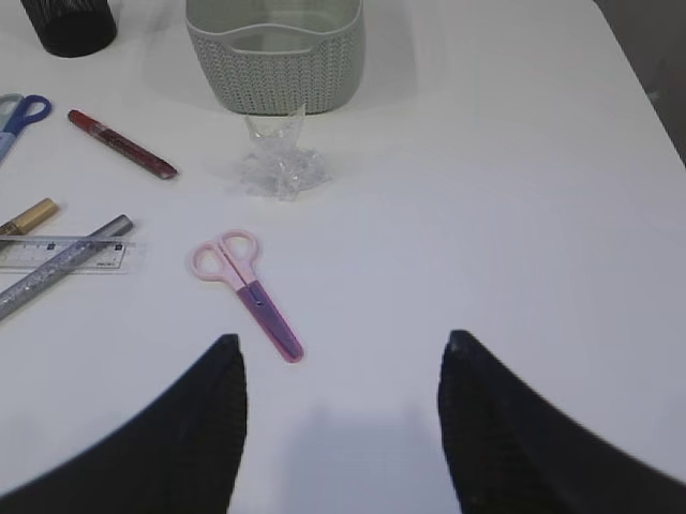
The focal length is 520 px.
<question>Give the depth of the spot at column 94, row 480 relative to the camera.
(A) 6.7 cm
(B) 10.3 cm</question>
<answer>(A) 6.7 cm</answer>
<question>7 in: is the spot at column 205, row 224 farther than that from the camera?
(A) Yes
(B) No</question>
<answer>(A) Yes</answer>
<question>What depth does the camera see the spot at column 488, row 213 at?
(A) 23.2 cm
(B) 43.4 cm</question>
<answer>(B) 43.4 cm</answer>
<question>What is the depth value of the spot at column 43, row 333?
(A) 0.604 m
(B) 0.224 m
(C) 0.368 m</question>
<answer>(C) 0.368 m</answer>
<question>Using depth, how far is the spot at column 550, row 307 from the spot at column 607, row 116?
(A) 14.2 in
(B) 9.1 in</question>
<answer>(B) 9.1 in</answer>
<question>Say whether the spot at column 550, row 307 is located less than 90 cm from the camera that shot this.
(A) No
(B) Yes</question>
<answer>(B) Yes</answer>
